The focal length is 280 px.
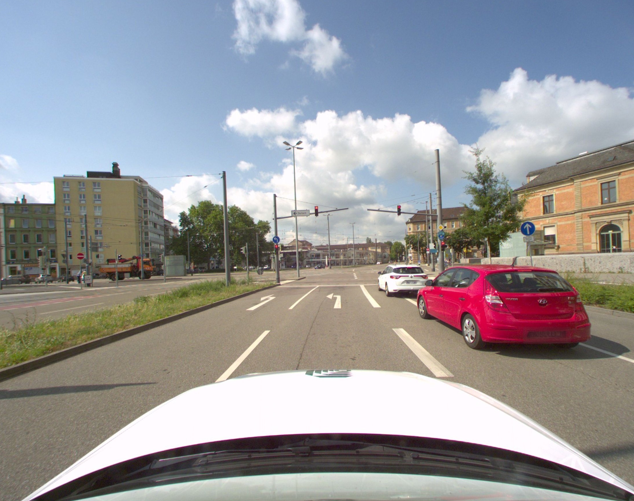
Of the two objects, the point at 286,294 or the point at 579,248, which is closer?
the point at 286,294

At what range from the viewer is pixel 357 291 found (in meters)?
14.9

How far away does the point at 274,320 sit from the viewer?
24.7 ft

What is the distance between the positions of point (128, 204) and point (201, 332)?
74.3 metres

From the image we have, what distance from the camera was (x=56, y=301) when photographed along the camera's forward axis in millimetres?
15409

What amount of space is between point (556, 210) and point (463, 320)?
42647mm

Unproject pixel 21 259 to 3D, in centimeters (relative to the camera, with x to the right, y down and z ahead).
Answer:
(-6395, 195, 6238)

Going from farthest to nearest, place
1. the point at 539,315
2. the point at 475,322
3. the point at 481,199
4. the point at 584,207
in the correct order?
the point at 584,207
the point at 481,199
the point at 475,322
the point at 539,315

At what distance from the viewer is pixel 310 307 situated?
974 centimetres

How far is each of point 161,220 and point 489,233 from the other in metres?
86.1

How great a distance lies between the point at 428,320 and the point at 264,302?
642cm

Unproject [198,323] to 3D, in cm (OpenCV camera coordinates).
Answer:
(-312, 190, 736)

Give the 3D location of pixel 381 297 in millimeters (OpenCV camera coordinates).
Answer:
(2823, 2047, 12070)

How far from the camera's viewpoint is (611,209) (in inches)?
1205

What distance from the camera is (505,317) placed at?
4.23m

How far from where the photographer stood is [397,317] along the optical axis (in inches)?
294

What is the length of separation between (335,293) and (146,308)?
8.16m

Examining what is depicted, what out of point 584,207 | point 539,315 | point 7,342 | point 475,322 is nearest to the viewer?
point 539,315

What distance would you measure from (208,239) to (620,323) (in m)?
77.6

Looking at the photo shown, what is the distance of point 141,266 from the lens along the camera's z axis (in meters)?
44.1

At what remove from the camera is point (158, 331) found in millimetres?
6570

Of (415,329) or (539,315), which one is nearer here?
(539,315)

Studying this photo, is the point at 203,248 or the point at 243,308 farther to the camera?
the point at 203,248
